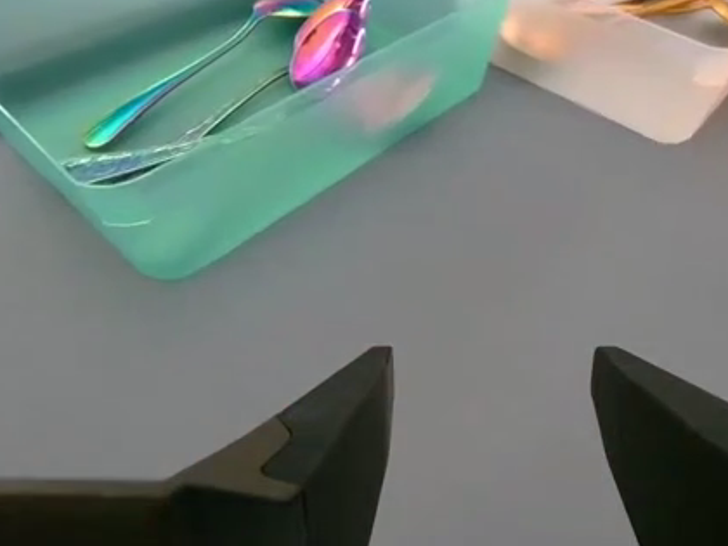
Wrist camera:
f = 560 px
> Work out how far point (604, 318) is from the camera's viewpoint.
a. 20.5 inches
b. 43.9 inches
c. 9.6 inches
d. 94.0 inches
c.
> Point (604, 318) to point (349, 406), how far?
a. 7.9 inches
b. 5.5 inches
a.
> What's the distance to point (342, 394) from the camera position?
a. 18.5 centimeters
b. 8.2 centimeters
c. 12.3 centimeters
b.
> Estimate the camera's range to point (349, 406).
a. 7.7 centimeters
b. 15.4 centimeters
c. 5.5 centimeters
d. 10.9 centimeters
a.
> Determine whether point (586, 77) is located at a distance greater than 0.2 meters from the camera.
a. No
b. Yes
b.
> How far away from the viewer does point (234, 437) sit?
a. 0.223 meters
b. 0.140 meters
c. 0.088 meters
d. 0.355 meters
a.
